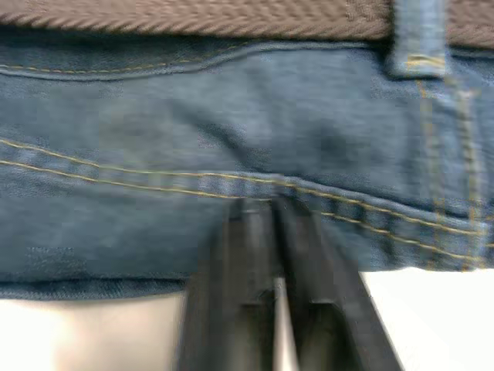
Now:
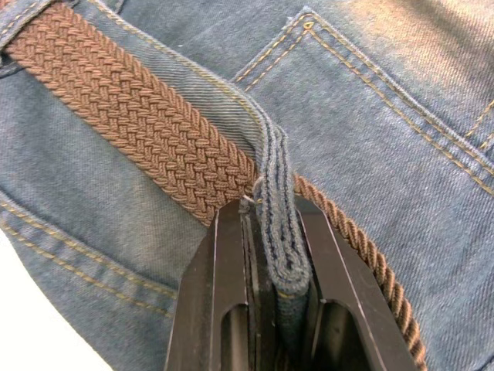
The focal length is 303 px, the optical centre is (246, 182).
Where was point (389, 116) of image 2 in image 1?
out of view
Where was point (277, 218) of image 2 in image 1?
moved
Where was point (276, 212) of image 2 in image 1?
moved
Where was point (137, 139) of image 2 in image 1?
out of view
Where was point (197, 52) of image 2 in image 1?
out of view
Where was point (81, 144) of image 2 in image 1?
out of view
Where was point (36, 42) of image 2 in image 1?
out of view
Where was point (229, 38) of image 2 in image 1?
out of view
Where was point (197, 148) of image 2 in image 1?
out of view
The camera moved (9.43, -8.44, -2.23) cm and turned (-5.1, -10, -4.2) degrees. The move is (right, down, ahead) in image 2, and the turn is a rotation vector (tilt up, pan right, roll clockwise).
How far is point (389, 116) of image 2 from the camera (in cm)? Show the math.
Same point in image 1: out of view, so can't triangulate
Depth by eye ≈ 12.1 cm
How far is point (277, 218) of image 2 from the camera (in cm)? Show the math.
Same point in image 1: it moved, so can't triangulate
Depth by eye ≈ 7.0 cm
